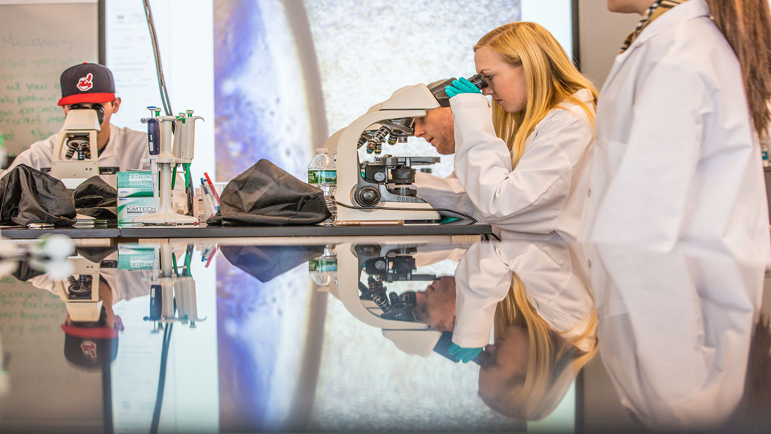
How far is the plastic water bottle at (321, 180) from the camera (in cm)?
212.7
